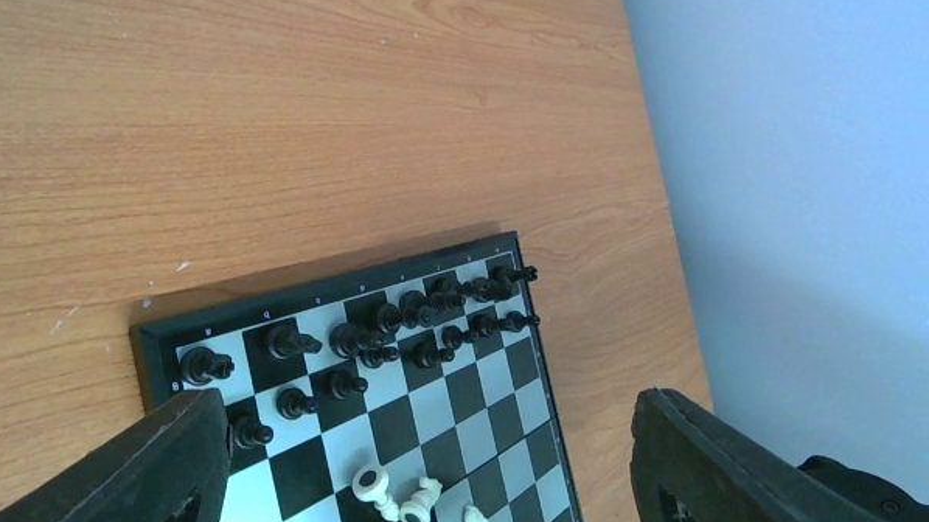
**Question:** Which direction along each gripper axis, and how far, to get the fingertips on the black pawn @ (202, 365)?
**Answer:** Left: 10.3 centimeters, then down: 10.9 centimeters, then forward: 14.5 centimeters

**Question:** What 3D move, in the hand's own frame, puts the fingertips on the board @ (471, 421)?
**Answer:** Right: 2.7 centimeters, then down: 22.0 centimeters, then forward: 22.6 centimeters

